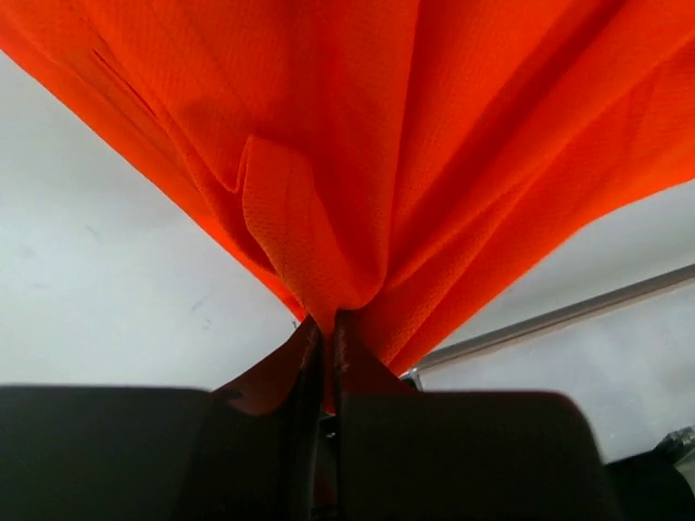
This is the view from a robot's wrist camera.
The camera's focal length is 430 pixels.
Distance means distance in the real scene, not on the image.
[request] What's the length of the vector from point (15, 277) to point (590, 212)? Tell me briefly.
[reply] The distance separating point (15, 277) and point (590, 212) is roughly 26.2 centimetres.
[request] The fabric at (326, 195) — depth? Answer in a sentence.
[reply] Relative to the camera, the fabric at (326, 195) sits at a depth of 15.5 centimetres.
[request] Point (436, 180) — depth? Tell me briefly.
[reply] The distance between the lens and point (436, 180) is 16.8 centimetres.
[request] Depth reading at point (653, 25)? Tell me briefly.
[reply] Point (653, 25) is at a depth of 14.8 centimetres.
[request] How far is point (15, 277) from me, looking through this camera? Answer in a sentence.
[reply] In this image, the depth of point (15, 277) is roughly 18.1 centimetres.
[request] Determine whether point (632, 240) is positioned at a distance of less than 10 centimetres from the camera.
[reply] No.
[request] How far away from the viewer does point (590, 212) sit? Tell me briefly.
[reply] The z-distance from the camera to point (590, 212) is 20.4 centimetres.
